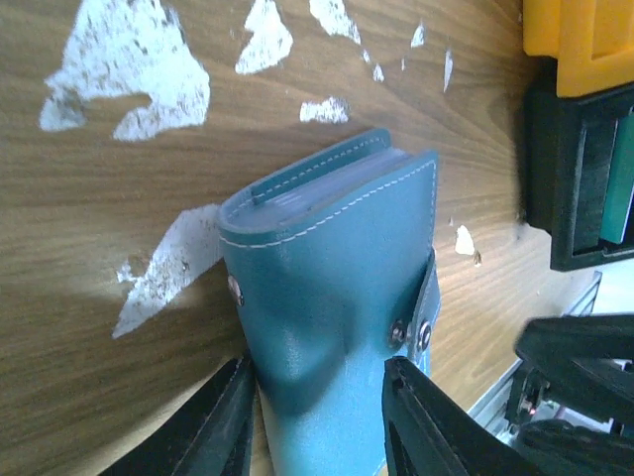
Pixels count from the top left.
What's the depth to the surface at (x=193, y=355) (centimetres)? ~9.6 centimetres
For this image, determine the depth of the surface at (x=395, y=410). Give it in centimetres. ~8.4 centimetres
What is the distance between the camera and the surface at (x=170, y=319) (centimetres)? ~8.9 centimetres
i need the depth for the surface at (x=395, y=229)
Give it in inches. ~3.9 inches
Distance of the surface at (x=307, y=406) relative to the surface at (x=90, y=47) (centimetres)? ~8.4 centimetres
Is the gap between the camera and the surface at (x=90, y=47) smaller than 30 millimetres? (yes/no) no
